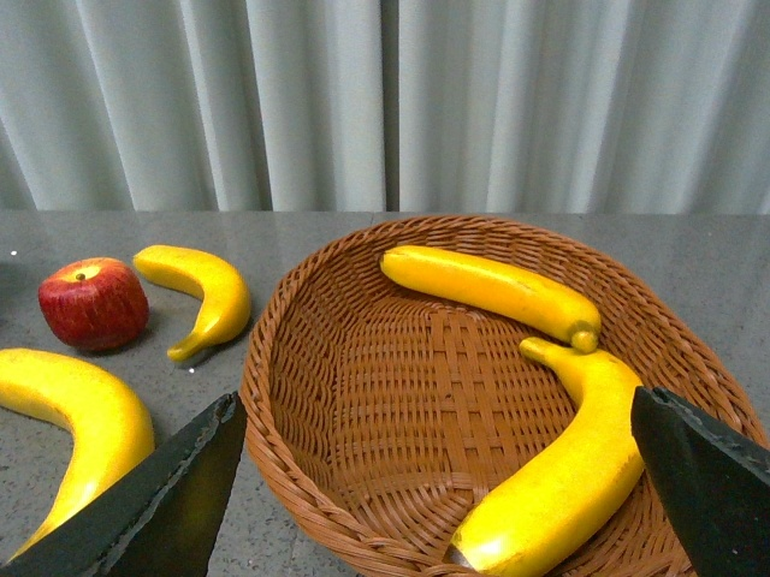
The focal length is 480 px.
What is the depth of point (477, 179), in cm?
65.2
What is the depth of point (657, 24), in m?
0.537
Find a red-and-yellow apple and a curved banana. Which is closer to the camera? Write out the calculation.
Red-and-yellow apple: pixel (94, 307), depth ≈ 34.7 cm
Curved banana: pixel (546, 510), depth ≈ 19.5 cm
Comparison: 19.5 < 34.7
Closer to the camera: curved banana
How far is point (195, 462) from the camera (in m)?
0.079
